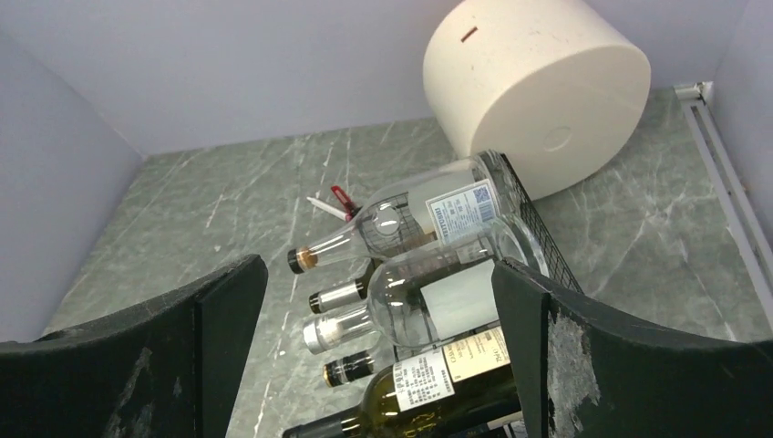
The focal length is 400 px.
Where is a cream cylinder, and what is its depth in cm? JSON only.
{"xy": [538, 75], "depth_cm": 39.2}
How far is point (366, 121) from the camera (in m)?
0.79
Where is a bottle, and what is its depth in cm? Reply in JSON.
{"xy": [425, 209], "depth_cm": 40.0}
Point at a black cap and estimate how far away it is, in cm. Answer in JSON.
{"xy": [296, 268], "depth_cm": 43.8}
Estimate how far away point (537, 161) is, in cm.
50.1
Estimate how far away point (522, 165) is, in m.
0.50
